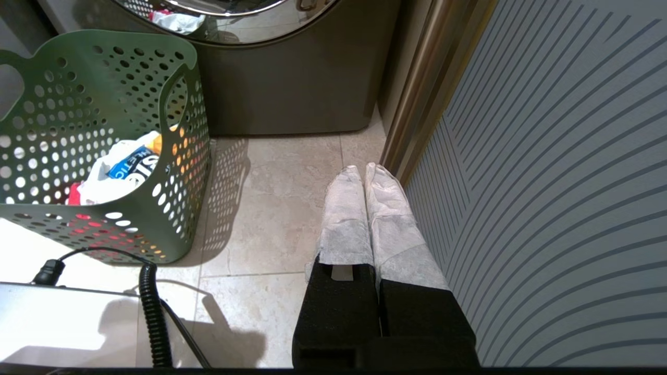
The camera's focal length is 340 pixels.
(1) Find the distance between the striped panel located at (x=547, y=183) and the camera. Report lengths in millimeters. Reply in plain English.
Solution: From the viewpoint of this photo, the striped panel located at (x=547, y=183) is 236 mm away.
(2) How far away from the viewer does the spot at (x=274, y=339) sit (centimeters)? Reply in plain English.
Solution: The spot at (x=274, y=339) sits 63.6 cm from the camera.
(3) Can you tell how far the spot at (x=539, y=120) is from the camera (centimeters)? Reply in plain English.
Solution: In camera coordinates, the spot at (x=539, y=120) has a depth of 24.2 cm.
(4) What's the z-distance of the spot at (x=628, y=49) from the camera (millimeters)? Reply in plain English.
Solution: The spot at (x=628, y=49) sits 180 mm from the camera.
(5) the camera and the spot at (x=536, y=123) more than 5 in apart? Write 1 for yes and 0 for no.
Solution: 1
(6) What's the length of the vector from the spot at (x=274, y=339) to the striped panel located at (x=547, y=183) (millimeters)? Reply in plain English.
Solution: The distance from the spot at (x=274, y=339) to the striped panel located at (x=547, y=183) is 563 mm.
